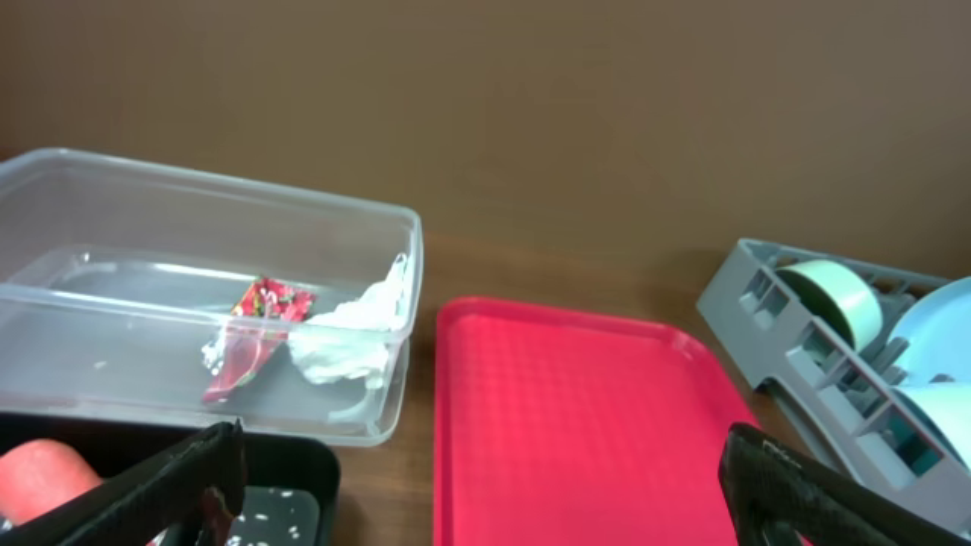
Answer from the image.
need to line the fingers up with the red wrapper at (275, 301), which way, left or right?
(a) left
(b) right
(a) left

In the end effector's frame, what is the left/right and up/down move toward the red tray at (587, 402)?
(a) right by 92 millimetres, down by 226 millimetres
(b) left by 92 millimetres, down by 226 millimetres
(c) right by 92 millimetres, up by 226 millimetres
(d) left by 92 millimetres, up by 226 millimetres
(a) right by 92 millimetres, down by 226 millimetres

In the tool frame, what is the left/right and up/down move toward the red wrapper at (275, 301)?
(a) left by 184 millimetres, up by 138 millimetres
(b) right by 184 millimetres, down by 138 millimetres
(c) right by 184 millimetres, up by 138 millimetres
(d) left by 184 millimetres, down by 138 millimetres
(d) left by 184 millimetres, down by 138 millimetres

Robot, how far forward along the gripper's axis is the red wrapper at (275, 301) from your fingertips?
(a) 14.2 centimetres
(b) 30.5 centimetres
(b) 30.5 centimetres

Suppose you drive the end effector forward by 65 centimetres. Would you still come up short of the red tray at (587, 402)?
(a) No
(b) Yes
(a) No

